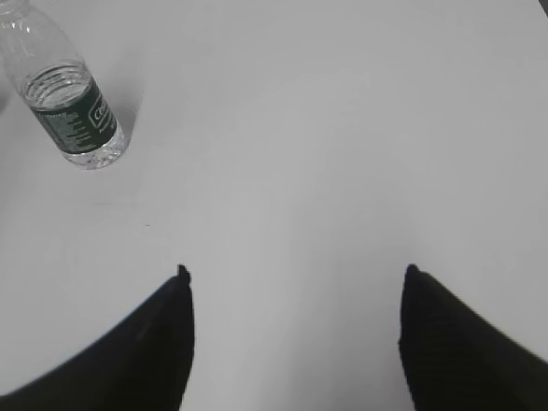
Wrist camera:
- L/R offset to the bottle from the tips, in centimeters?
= 18.9 to the left
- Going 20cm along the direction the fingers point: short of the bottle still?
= Yes
